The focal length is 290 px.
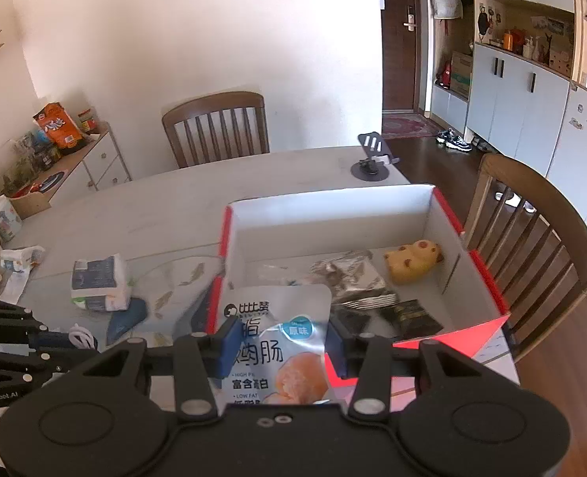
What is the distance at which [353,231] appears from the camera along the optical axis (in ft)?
1.339

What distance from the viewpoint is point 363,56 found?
3.592 ft

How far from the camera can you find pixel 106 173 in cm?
108.6

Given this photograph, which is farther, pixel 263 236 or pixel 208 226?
pixel 208 226

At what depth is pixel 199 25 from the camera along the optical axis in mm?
912

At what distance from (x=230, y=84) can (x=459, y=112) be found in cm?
212.7

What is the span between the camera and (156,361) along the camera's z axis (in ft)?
0.263

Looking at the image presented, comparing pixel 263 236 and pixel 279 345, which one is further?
pixel 263 236

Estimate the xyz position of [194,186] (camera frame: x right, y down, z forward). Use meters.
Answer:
(-0.218, -0.116, 0.618)

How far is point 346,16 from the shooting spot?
3.147 feet

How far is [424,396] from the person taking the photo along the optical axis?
2.17 inches

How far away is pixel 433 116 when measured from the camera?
264.2 centimetres

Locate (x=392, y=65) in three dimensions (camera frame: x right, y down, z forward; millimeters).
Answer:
(1006, -1764, 2488)

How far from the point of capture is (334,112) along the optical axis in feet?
4.162

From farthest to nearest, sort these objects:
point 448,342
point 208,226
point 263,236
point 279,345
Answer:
point 208,226
point 263,236
point 448,342
point 279,345

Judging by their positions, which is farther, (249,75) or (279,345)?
(249,75)

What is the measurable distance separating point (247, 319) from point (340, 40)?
4.190 feet

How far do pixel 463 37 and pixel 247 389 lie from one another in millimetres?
3003

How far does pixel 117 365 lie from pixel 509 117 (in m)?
2.408

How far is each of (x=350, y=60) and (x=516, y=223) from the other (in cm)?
139.5

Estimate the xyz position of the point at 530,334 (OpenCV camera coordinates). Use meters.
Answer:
(0.595, 0.227, 0.526)

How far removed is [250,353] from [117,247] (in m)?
0.484

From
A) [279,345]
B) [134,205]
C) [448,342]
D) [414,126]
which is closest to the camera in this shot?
[279,345]
